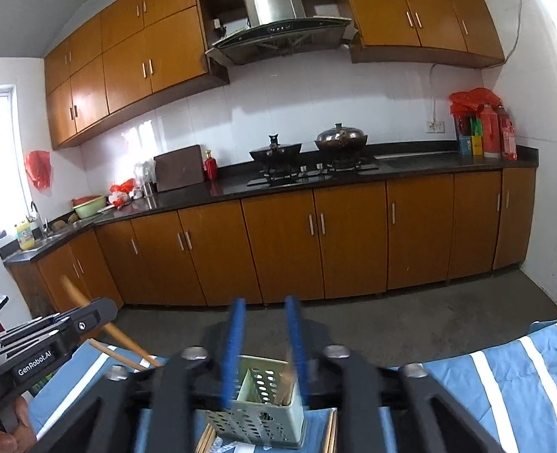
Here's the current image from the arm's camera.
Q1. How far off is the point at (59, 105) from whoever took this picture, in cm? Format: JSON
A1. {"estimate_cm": 142.0}

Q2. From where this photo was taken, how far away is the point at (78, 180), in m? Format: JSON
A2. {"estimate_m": 1.898}

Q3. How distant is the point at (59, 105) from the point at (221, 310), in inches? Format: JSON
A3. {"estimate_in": 84.8}

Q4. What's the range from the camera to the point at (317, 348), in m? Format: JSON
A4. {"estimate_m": 0.081}

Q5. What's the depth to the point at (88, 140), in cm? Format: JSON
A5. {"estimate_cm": 184.3}

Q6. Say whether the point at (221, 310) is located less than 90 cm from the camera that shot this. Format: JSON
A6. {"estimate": false}

